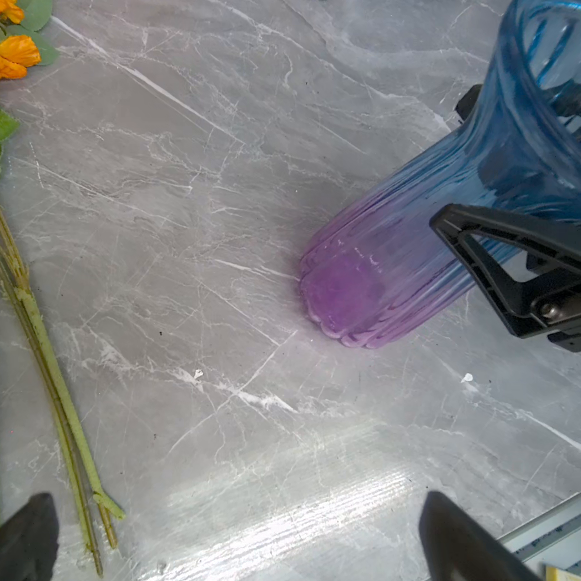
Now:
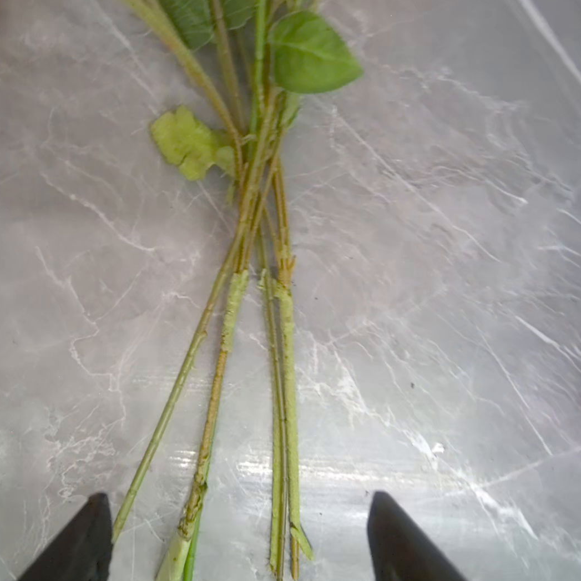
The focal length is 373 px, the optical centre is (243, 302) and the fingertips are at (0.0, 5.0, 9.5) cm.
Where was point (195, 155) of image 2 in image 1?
out of view
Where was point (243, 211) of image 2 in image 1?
out of view
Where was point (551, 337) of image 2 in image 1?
[244, 265]
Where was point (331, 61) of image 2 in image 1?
out of view
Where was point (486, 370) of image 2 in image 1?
[210, 302]
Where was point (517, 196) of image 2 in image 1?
[185, 185]
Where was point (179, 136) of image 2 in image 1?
out of view
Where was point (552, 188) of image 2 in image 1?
[205, 175]
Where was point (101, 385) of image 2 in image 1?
out of view
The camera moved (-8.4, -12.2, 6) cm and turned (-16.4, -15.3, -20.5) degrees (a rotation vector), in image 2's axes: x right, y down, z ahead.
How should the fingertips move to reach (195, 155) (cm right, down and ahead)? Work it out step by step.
Match in image 1: out of view, so can't triangulate
Depth ~ 21.6 cm
Right of the camera ~ -2.8 cm
Down from the camera ~ -8.0 cm
From the fingertips = (right, down, depth) - fingertips = (-2.8, -8.0, 21.6) - (0.0, 5.0, 9.5) = (-2.8, -13.0, 12.1) cm
Between the fingers? no
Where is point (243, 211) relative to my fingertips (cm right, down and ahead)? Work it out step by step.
Match in image 1: out of view, so can't triangulate
Depth ~ 22.2 cm
Right of the camera ~ 0.0 cm
Down from the camera ~ -5.0 cm
From the fingertips = (right, down, depth) - fingertips = (0.0, -5.0, 22.2) - (0.0, 5.0, 9.5) = (0.0, -10.0, 12.7) cm
Between the fingers? no
